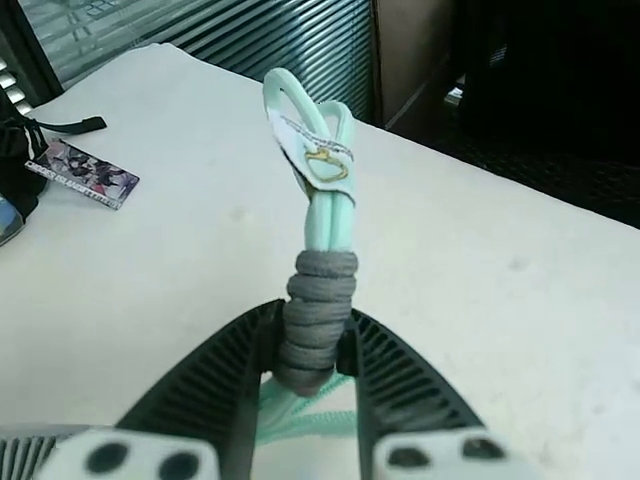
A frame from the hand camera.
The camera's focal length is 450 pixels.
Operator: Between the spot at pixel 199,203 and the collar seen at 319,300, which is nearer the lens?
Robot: collar seen at 319,300
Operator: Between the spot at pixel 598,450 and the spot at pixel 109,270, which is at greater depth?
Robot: spot at pixel 109,270
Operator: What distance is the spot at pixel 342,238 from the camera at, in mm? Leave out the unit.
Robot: 136
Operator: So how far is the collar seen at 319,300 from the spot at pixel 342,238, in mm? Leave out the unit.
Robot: 21
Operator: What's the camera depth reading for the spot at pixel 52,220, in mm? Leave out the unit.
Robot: 465
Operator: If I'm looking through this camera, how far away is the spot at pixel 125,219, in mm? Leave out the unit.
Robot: 466
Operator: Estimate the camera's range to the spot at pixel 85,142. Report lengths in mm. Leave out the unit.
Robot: 543
